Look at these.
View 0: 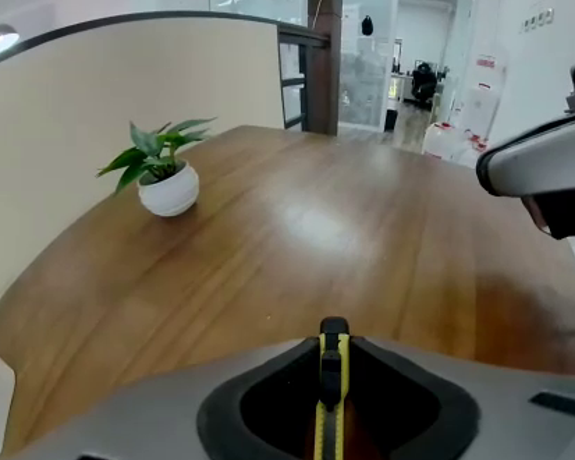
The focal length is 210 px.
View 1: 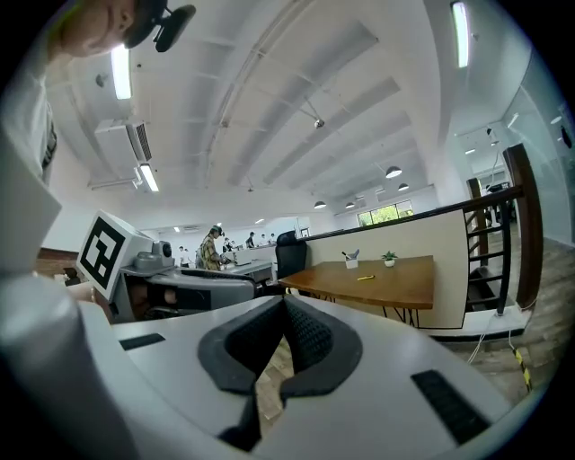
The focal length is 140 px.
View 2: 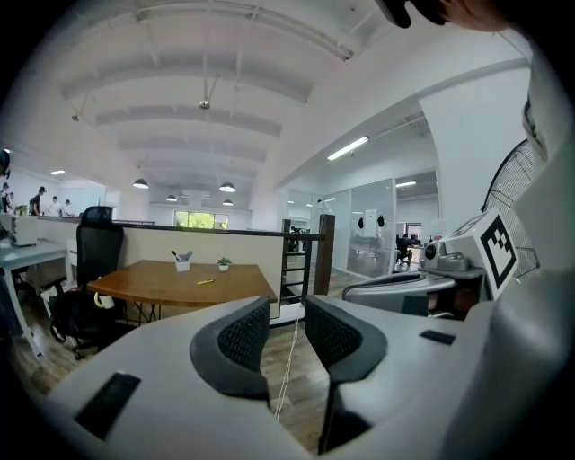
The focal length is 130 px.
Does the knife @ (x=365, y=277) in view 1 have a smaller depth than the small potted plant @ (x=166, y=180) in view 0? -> no
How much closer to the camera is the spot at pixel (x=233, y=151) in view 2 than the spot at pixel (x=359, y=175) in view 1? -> 1409 mm
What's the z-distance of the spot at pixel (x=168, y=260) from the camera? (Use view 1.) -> 140 mm
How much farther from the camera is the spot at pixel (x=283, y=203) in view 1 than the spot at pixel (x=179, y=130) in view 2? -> 3089 mm
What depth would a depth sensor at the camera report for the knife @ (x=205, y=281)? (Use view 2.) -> 666 mm
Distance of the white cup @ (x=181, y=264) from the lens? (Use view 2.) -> 764 mm
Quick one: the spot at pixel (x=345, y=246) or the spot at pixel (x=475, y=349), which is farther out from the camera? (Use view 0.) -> the spot at pixel (x=345, y=246)
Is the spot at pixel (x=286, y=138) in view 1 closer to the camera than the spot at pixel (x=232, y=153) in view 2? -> yes
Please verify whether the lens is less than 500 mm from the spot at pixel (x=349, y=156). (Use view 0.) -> yes
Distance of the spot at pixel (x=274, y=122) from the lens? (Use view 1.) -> 2678 mm
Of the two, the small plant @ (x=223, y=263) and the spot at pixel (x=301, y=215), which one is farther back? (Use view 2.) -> the spot at pixel (x=301, y=215)
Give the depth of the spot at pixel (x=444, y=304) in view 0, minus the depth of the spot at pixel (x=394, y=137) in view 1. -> -3124 mm
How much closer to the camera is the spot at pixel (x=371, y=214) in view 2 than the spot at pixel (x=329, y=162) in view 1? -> 1603 mm
